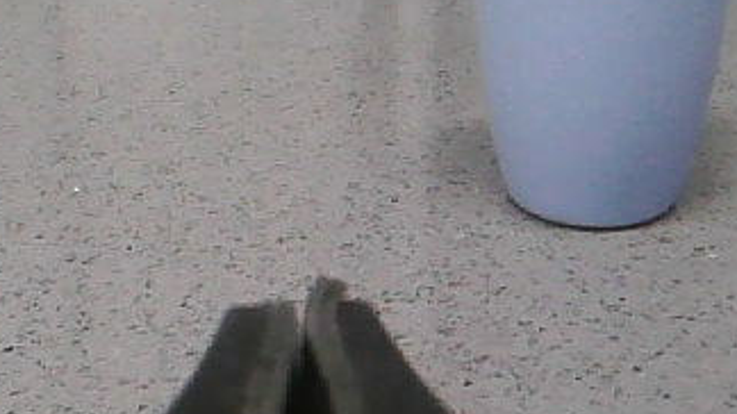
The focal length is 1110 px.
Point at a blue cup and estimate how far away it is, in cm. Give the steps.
Location: (606, 32)
Edge pixels: (478, 36), (722, 36)
Size in pixels = 722 - 478 = 244 px
Actual size ≈ 6.8 cm
Depth = focal length × actual size / size in pixels = 1110 × 6.8 / 244 = 30.9 cm
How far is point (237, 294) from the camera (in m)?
0.317
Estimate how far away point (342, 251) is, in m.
0.337
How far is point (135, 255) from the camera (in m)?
0.343
